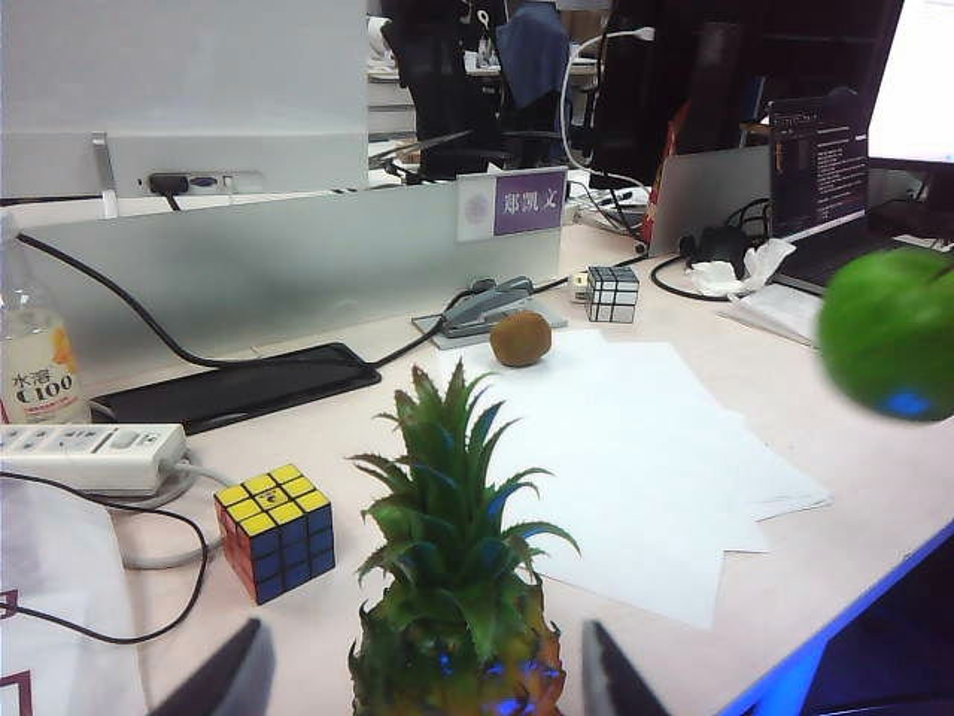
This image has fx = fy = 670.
my fingertips and the glossy bright green apple: how far apart (cm)? Answer in JSON.
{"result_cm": 27.7}
If the hand keeps moving straight where it points, how far until the fingertips are level with the spiky green crown (cm)? Answer in JSON.
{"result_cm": 13.9}
Is the spiky green crown on the gripper's line, within 5 centimeters? Answer in JSON.
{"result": false}
